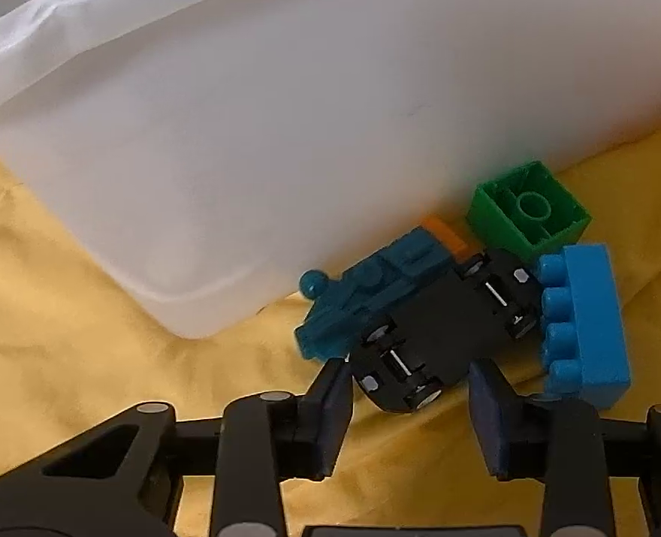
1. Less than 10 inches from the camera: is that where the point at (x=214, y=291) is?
yes
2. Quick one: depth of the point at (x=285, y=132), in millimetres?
The depth is 139 millimetres.
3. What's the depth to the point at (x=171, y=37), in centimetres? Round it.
About 10 centimetres.
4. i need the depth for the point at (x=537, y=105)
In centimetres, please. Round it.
That's 17 centimetres.
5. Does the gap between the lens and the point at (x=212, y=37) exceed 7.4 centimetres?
yes
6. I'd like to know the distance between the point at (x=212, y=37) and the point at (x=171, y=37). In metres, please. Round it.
Estimated: 0.01 metres.
